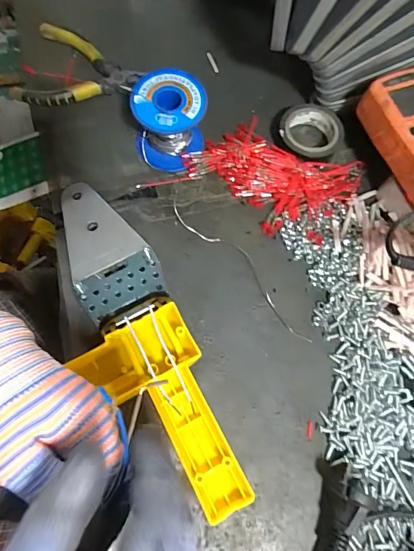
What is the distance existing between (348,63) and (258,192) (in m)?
0.131

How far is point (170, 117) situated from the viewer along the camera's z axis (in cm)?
29.9

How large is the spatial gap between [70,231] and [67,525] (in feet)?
0.738

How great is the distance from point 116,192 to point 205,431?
220mm

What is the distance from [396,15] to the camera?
0.285 meters

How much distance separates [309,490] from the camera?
0.286 metres

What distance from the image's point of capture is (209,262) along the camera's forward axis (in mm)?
329

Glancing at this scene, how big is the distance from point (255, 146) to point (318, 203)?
0.265 feet

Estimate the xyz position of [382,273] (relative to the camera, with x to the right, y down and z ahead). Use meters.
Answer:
(0.152, -0.002, 0.334)

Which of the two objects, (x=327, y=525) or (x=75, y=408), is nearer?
(x=75, y=408)

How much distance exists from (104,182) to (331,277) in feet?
0.735

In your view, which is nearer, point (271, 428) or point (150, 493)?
point (150, 493)

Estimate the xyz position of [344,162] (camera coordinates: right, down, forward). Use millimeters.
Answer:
(133, -111, 370)

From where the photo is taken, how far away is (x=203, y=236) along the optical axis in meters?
0.335

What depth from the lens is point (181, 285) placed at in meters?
0.320

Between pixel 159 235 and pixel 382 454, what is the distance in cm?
24.9

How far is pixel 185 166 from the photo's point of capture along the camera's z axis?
35.4cm

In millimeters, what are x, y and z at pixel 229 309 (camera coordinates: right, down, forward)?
(19, 28, 320)

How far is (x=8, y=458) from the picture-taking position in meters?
0.165

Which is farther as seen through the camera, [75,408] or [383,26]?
[383,26]

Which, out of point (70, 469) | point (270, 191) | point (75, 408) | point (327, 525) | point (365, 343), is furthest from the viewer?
point (270, 191)

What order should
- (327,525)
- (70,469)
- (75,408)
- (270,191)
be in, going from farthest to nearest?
(270,191)
(327,525)
(75,408)
(70,469)

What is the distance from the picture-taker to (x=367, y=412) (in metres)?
0.302
